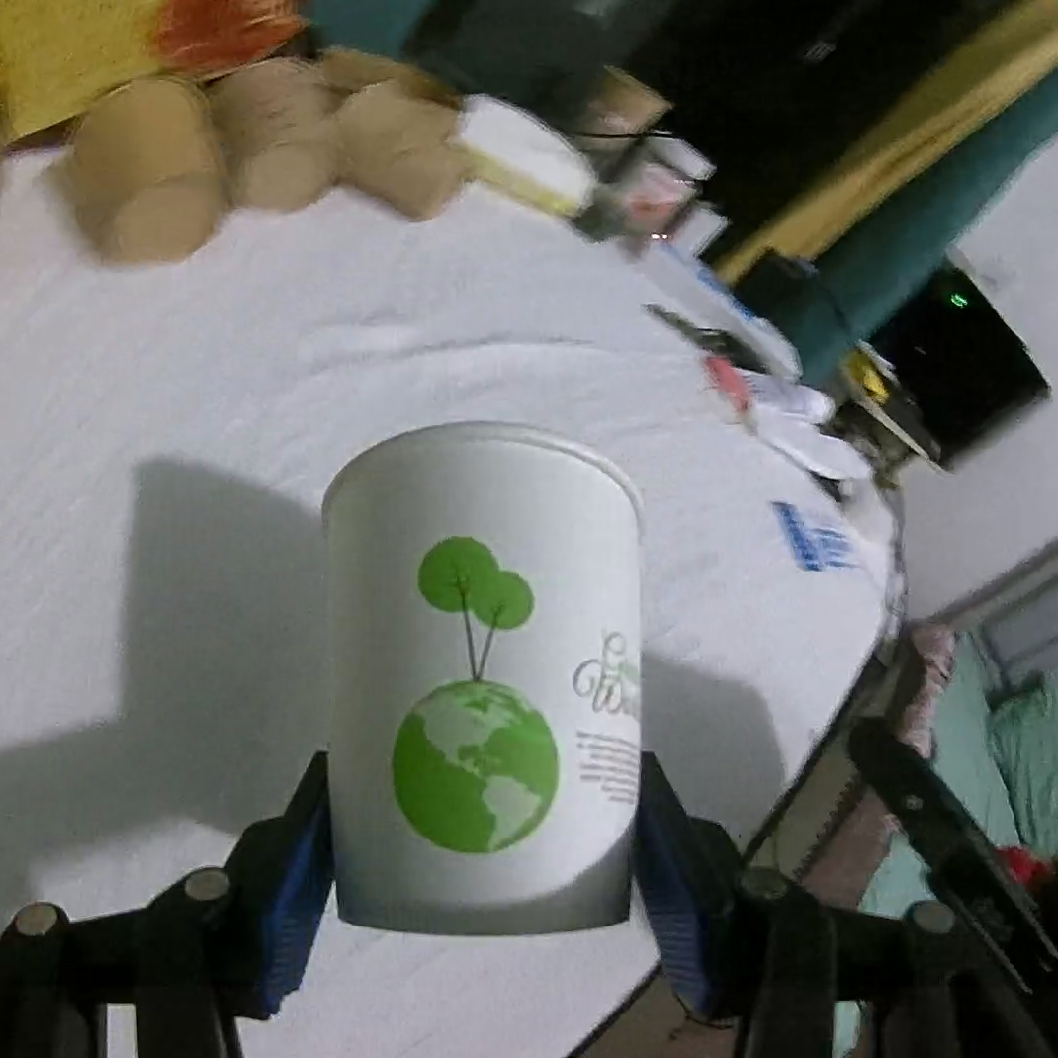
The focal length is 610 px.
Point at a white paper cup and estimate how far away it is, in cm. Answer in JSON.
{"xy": [484, 553], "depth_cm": 9.3}
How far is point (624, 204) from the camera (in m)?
0.513
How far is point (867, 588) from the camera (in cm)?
43.2
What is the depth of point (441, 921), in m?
0.080
